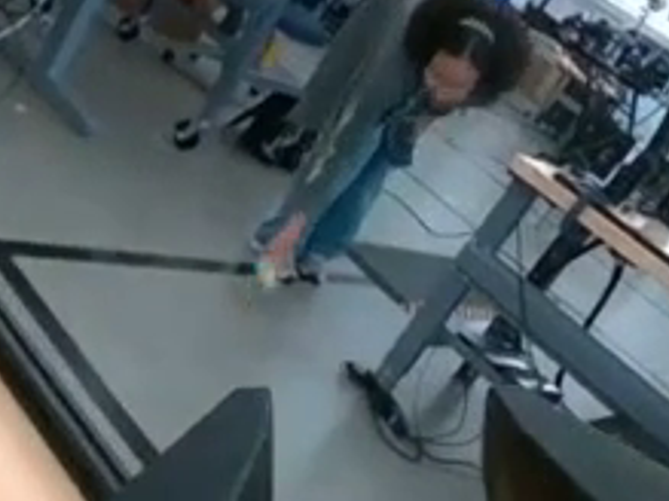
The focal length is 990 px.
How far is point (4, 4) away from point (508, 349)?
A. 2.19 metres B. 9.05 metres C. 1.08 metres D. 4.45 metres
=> A
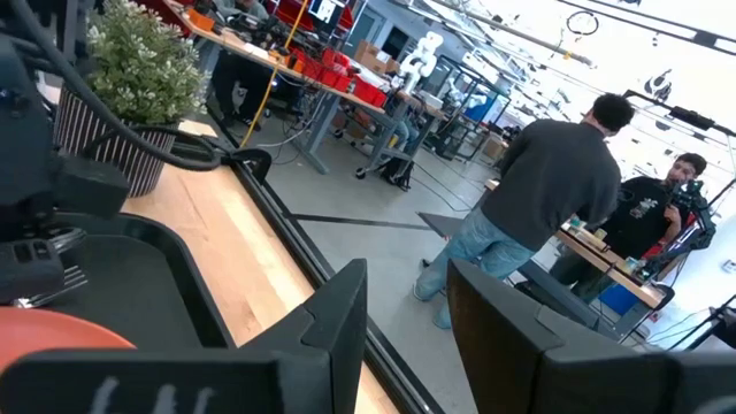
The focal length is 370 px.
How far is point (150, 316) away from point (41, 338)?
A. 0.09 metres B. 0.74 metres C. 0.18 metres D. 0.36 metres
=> A
